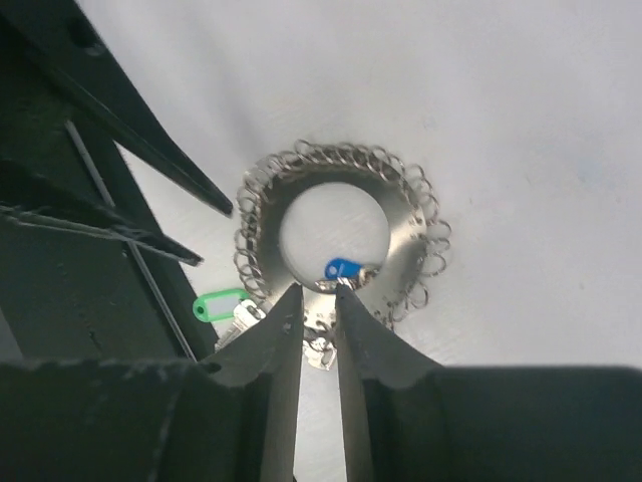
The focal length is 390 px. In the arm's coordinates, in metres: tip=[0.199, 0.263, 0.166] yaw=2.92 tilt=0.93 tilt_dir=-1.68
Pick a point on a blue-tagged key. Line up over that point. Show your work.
Blue-tagged key: pixel (339, 268)
Spot straight below the gripper: (351, 277)
Offset right in the picture ≈ -0.009 m
Offset up in the picture ≈ 0.006 m
Picture right, in the arm's axes = (cos(yaw), sin(yaw)) = (cos(2.92), sin(2.92)) = (-0.976, 0.220)
Picture up, in the arm's axes = (-sin(yaw), cos(yaw)) = (-0.220, -0.976)
Move = offset right × picture right + offset up × picture up = -0.009 × (-0.976, 0.220) + 0.006 × (-0.220, -0.976) = (0.007, -0.008) m
New position = tip + move = (0.199, 0.263) + (0.007, -0.008) = (0.206, 0.255) m
Length of the move = √(0.007² + (-0.008)²) = 0.011 m
Lined up before the move (within 0.02 m)? 0.011 < 0.02, so yes
